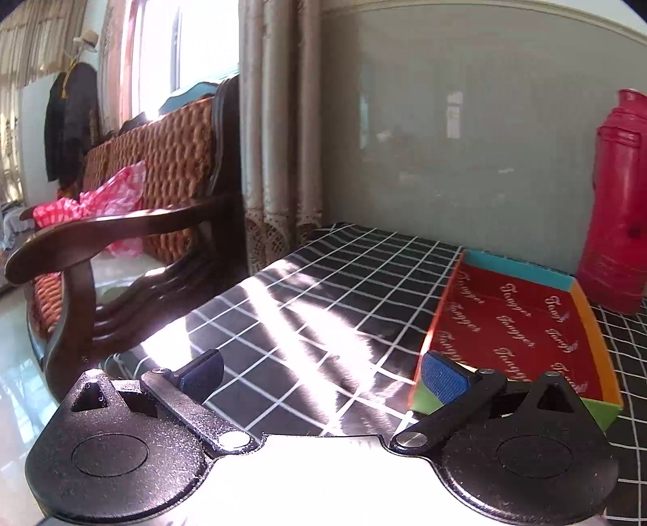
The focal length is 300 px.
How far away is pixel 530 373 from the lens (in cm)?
23.2

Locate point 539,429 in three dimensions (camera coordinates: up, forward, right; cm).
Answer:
(-3.7, 5.3, 5.3)

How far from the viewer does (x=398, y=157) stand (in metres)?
0.59

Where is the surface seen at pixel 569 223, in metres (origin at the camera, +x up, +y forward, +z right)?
(0.108, 0.428, 0.470)

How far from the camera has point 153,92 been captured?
1153 millimetres

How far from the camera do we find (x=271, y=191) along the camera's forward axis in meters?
0.61

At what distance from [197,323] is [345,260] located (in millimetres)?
253

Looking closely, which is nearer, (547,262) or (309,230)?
(547,262)

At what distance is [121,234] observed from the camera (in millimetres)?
472

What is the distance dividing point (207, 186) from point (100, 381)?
2.366 ft

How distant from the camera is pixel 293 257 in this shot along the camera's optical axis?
483 mm

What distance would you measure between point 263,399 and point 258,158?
0.52 m

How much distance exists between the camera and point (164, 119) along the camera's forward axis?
0.79m

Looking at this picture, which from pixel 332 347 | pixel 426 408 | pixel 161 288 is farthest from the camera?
pixel 161 288

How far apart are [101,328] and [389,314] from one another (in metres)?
0.55

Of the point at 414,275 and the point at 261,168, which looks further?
the point at 261,168

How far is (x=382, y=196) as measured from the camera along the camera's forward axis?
642 millimetres

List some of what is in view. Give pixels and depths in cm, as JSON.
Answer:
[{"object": "curtain", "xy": [279, 134], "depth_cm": 56.2}, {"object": "box", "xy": [522, 324], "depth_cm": 30.5}, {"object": "wooden chair", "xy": [121, 231], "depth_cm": 47.0}]
